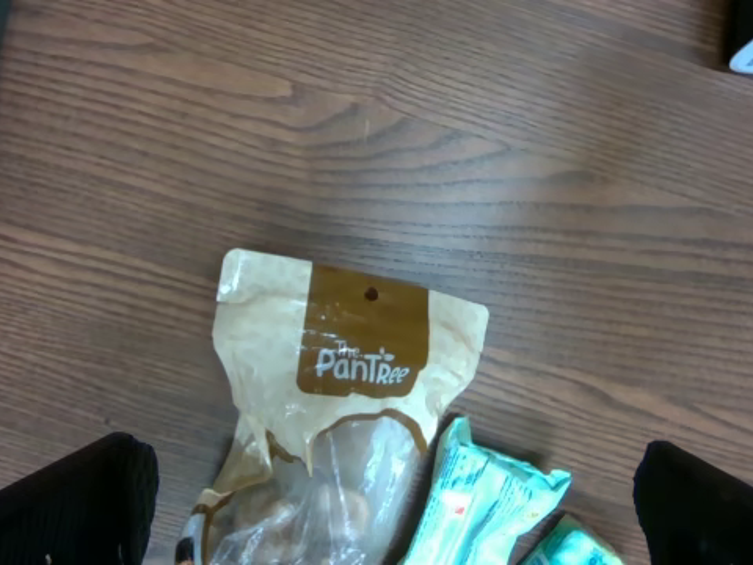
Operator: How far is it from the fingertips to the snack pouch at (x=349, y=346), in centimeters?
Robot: 15.8
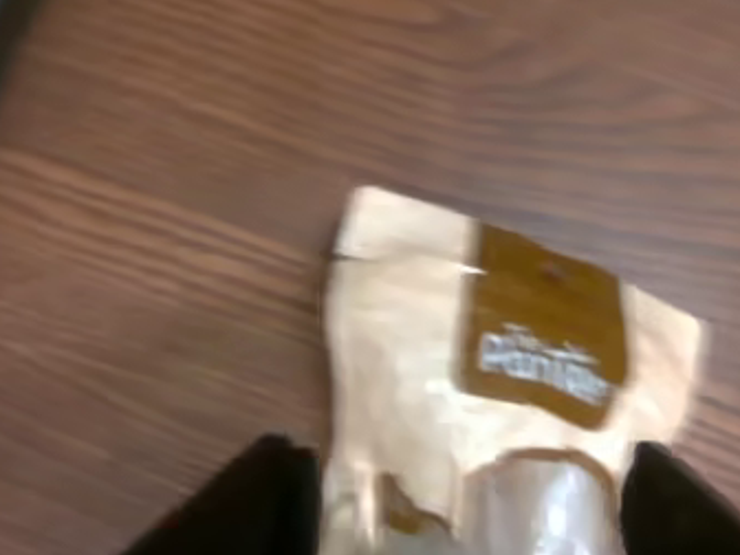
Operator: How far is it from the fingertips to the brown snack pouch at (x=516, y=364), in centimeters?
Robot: 13.8
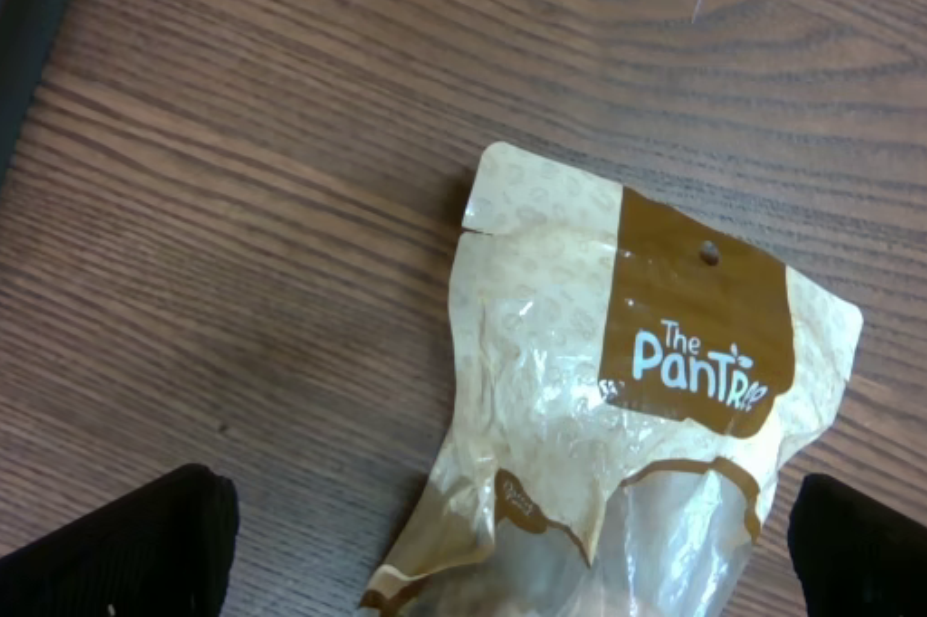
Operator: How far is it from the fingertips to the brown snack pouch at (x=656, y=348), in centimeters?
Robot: 7.8
